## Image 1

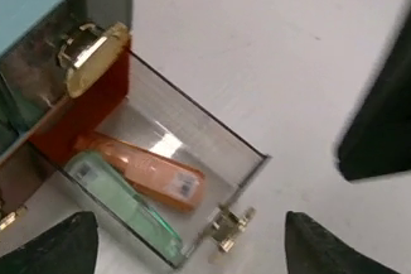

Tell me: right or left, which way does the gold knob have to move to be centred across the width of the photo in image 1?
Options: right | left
right
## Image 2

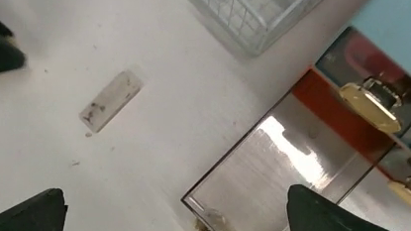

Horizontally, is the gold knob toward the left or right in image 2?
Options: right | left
right
